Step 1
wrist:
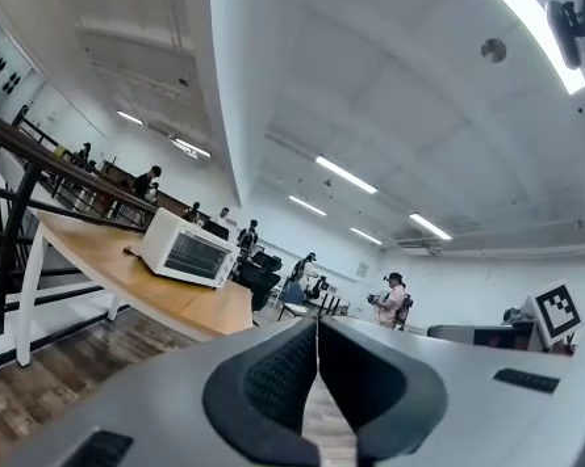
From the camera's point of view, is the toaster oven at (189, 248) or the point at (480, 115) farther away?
The point at (480, 115) is farther.
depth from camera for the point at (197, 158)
Roughly 5.3 meters from the viewpoint.
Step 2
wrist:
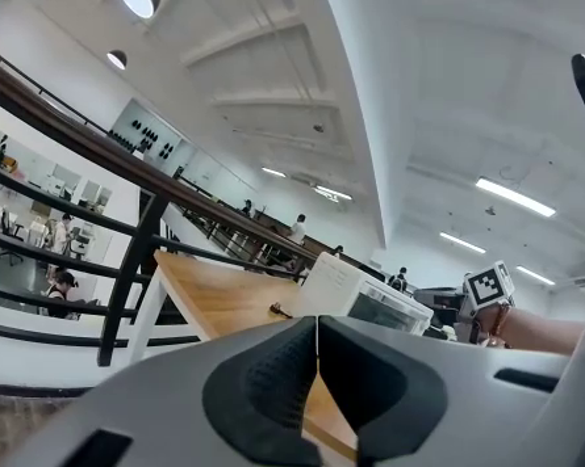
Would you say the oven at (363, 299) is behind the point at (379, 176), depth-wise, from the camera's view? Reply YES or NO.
NO
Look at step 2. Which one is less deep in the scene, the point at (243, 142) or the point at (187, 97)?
The point at (187, 97) sits closer.
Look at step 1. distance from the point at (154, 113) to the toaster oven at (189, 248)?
~6.4 meters
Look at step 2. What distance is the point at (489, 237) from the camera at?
Depth: 3.7 meters.
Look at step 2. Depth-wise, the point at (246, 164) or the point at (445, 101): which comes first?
The point at (445, 101) is closer to the camera.
